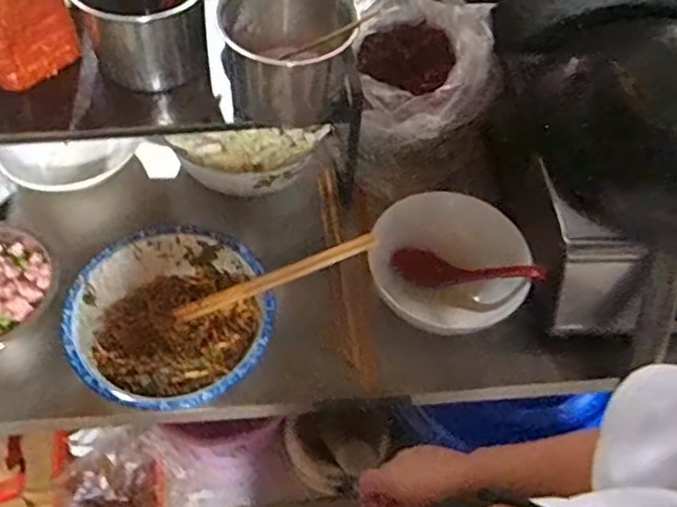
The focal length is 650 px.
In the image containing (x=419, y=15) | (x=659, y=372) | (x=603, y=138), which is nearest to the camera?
(x=659, y=372)

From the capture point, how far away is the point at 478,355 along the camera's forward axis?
717 millimetres

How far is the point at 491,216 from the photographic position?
69.3 centimetres

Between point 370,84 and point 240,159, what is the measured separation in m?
0.170

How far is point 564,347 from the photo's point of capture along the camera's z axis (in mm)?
684

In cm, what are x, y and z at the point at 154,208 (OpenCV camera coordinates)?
(-23.5, -5.7, 83.8)

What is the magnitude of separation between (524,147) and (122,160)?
0.489 m

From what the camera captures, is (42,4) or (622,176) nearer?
(42,4)

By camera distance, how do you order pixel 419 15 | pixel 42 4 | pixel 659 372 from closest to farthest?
pixel 659 372
pixel 42 4
pixel 419 15

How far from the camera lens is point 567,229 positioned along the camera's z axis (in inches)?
26.03

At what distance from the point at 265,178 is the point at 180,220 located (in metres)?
0.161

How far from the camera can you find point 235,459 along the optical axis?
122.9cm

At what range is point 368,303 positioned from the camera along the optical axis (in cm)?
73.3

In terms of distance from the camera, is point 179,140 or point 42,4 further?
point 179,140

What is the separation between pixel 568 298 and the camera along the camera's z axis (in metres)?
0.672

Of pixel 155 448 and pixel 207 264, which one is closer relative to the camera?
pixel 207 264

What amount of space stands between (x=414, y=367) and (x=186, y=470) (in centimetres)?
61.2

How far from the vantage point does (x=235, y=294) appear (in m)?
0.667

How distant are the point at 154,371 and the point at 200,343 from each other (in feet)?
0.191

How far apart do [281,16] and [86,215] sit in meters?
0.362

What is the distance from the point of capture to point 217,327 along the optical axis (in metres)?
0.667

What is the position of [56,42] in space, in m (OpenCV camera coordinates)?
(-0.284, -0.213, 0.662)

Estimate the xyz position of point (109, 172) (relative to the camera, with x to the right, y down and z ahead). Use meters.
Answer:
(-0.282, -0.101, 0.810)
